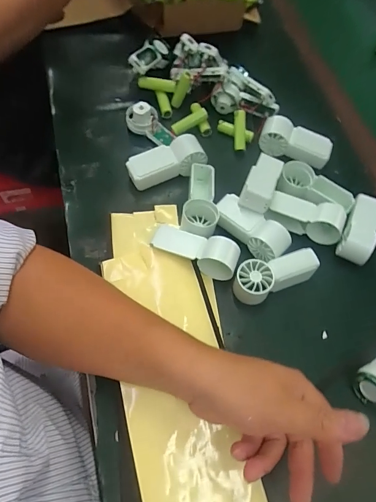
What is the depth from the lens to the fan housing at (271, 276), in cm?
37.8
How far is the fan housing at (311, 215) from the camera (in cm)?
41.0
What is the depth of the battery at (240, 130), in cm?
45.8
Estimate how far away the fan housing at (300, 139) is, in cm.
45.8
